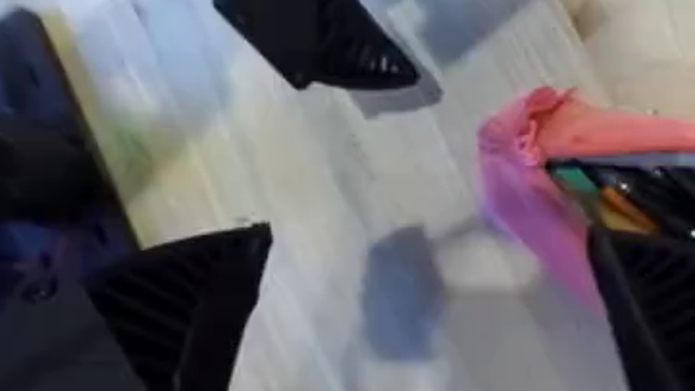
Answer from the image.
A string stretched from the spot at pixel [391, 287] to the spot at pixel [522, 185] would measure 0.125 m.
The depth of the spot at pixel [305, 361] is 0.418 m.
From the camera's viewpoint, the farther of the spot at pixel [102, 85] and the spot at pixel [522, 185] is the spot at pixel [102, 85].
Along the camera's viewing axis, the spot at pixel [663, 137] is 0.279 m out.
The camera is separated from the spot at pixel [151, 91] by 0.445 m.
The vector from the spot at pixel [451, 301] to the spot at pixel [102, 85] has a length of 0.253 m.
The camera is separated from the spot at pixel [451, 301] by 0.393 m.
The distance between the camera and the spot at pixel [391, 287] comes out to 0.402 m.
